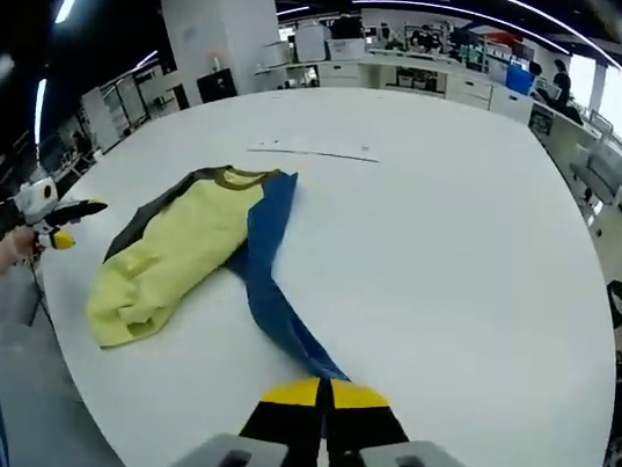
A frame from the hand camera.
What is the true 3D distance from the spot at (414, 211) to the spot at (264, 347)? about 247 millimetres
What is the true 3D distance from the spot at (290, 203) to the spot at (184, 405)? about 282 millimetres
What is the true 3D distance from the spot at (276, 74) to the spot at (373, 57)? about 1204 millimetres
Tell me the distance from the viewpoint to the spot at (264, 347). about 206 millimetres
